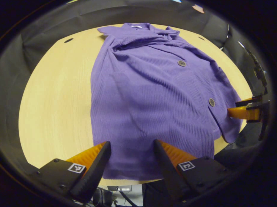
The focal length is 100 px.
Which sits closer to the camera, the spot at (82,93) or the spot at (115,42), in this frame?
The spot at (82,93)

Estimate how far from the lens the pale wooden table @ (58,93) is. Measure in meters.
0.186m

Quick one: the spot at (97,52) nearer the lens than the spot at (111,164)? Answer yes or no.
No

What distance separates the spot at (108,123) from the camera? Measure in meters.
0.163m

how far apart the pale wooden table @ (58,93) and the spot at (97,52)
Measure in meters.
0.194m

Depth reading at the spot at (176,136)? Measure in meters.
0.151m

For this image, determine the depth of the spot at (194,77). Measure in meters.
0.210m

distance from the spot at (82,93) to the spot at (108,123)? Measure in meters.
0.102m

